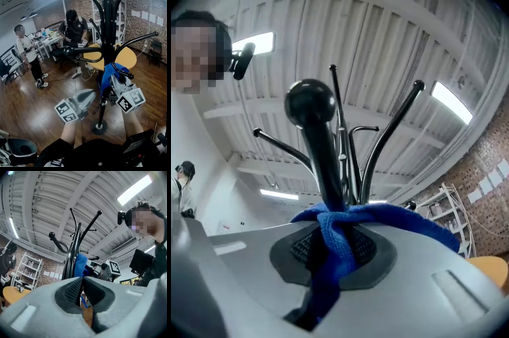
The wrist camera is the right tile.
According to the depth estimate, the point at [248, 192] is 2.58 metres from the camera.
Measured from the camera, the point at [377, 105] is 1.43 metres away.
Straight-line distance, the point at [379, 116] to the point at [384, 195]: 3.53 metres.
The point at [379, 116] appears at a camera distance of 1.42 metres.
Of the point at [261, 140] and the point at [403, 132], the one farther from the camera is the point at [261, 140].
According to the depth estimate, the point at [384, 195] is 4.05 metres from the camera.
